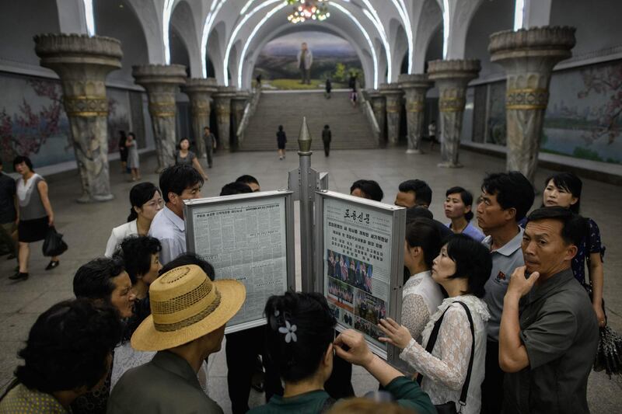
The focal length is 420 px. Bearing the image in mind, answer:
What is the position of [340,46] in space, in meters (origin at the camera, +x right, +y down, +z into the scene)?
(2.77, -14.92, 38.53)

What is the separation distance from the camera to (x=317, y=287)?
2209mm

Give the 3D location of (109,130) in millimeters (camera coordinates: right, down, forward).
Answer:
(-8295, -3165, 17094)

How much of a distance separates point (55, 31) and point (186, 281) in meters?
14.7

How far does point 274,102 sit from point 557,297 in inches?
1044

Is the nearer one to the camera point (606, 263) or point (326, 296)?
point (326, 296)

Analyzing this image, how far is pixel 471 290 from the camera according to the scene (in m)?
1.81

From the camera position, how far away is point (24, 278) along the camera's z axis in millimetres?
5090

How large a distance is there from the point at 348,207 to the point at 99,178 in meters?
8.88

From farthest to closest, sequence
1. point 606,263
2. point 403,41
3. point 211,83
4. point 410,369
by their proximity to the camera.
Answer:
point 403,41, point 211,83, point 606,263, point 410,369

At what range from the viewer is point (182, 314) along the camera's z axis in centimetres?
146

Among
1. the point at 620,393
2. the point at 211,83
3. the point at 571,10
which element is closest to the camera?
the point at 620,393

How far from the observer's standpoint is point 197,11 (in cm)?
1631

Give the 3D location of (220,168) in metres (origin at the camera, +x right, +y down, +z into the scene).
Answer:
(-3.08, -1.30, 14.13)

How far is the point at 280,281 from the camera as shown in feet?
7.61

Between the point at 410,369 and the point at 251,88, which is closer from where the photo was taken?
the point at 410,369

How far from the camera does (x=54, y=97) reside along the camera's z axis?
43.4 feet

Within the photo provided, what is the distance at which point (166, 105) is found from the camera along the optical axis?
43.3 ft

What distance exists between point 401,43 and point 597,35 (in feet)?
36.5

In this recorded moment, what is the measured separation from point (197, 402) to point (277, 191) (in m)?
1.14

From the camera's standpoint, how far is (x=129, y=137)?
1196cm

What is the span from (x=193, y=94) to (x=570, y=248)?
57.1 feet

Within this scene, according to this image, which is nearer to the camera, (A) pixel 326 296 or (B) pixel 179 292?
(B) pixel 179 292
